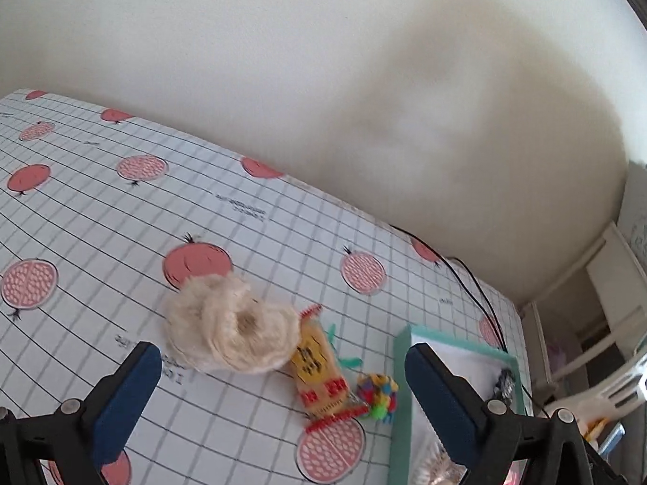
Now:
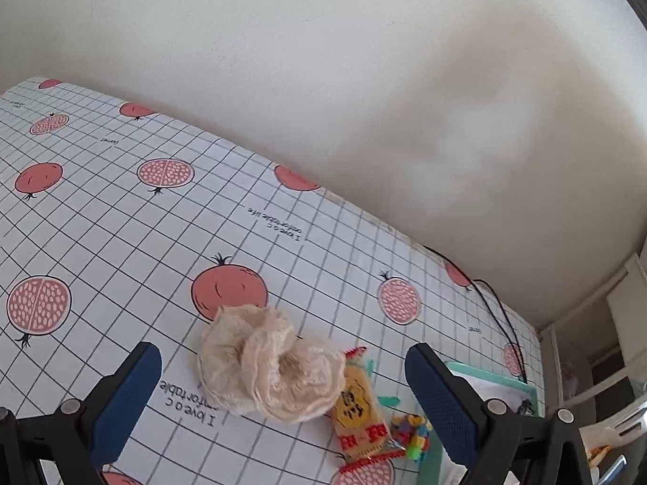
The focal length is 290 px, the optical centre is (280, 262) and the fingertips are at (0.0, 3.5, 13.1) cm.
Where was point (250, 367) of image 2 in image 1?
[208, 320]
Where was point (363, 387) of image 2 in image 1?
[319, 343]
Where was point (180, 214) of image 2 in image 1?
[155, 202]
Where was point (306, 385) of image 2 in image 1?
[262, 339]
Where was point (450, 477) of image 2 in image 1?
[425, 442]
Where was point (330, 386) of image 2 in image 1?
[284, 339]
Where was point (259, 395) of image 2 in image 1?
[217, 346]
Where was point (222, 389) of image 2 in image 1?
[187, 346]
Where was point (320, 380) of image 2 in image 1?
[274, 334]
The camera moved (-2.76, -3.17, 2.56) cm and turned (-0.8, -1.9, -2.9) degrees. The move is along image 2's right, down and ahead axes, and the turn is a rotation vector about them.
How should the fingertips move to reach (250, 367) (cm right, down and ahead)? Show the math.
In image 1: (208, 320)
Lens distortion: small
Without the rotation = (208, 320) rotated by (0.8, 1.9, 2.9) degrees = (216, 312)
Shift in y = 312 - 367 = -55 px
Pixels from centre = 312 - 262 = 50 px
Depth = (focal length * move down - pixels from centre * move ahead) / shift = (290 * (-3.17) - 50 * 2.56) / (-55) = (-919.3 - 128) / (-55) = -1047.3 / (-55) = 19.0 cm
Right of the camera: about -2.1 cm
Down from the camera: about 7.2 cm
From the fingertips = (right, down, depth) - fingertips = (-2.1, 7.2, 19.0) - (0.0, 3.5, 13.1) = (-2.1, 3.7, 5.9) cm
Between the fingers? no
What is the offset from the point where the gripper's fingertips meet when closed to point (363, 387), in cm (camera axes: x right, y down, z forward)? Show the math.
In image 1: (319, 343)
Lens distortion: too large to triangulate
Depth: about 20.0 cm
Right of the camera: about 6.3 cm
Down from the camera: about 9.6 cm
From the fingertips = (right, down, depth) - fingertips = (6.3, 9.6, 20.0) - (0.0, 3.5, 13.1) = (6.3, 6.1, 6.9) cm
Between the fingers? no
